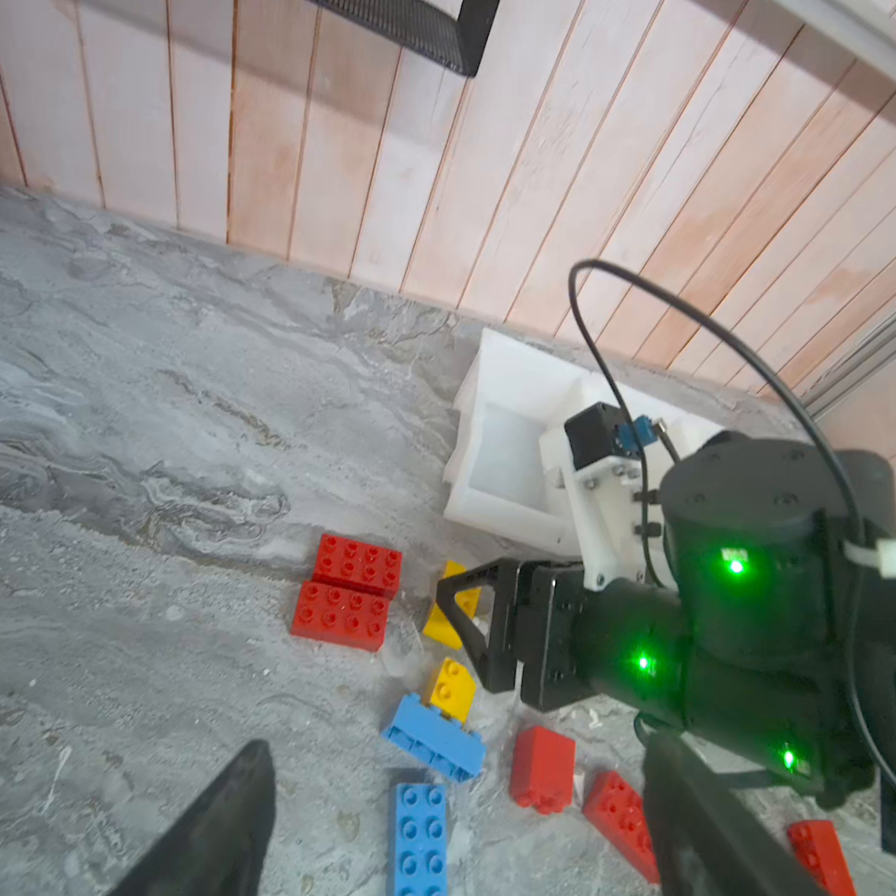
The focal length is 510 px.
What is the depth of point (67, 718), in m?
0.292
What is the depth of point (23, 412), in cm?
37.6
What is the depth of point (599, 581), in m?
0.262
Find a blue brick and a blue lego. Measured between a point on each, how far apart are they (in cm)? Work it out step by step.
Blue brick: pixel (421, 816), depth ≈ 31.2 cm
Blue lego: pixel (431, 737), depth ≈ 32.9 cm
Offset in the image plane ≈ 3.7 cm
Depth offset = 32.9 - 31.2 = 1.7 cm
Total distance = √(offset in the image plane² + depth offset²) = √(3.7² + 1.7²) = 4.1 cm
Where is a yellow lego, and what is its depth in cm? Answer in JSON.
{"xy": [451, 693], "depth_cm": 34.9}
